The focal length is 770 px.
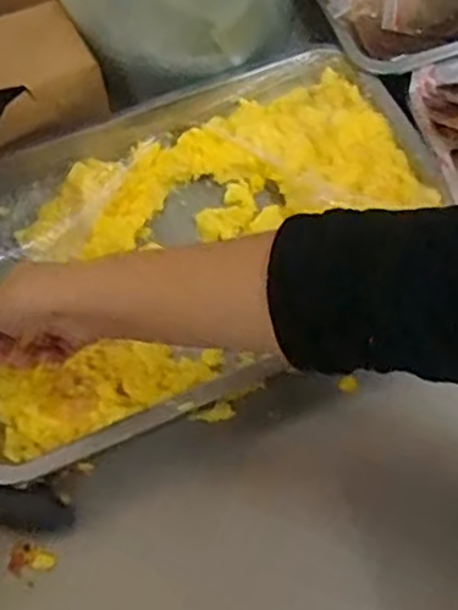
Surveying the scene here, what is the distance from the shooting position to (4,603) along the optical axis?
1.865 feet

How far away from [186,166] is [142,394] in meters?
0.22

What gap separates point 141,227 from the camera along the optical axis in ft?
2.19

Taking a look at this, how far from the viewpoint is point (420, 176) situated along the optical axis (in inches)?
23.94

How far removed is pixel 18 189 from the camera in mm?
695

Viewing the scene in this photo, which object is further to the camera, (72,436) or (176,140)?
(176,140)

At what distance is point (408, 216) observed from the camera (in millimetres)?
379

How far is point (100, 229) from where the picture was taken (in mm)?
656

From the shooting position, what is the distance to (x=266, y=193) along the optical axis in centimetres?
67.3

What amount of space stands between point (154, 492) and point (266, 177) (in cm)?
26.8

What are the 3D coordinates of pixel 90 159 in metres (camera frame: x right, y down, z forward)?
(-0.122, -0.133, 0.693)

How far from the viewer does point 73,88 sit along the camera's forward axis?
2.217 ft

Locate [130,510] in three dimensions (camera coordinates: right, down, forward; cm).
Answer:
(-7.0, 14.7, 60.5)

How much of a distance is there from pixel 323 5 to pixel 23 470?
1.612ft

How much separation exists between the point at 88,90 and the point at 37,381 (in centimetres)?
26.7

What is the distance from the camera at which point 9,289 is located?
0.47m

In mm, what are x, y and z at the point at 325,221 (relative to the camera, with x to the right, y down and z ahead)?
(51, -45, 400)

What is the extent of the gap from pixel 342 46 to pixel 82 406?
0.39 meters

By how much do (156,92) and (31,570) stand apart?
1.367 ft
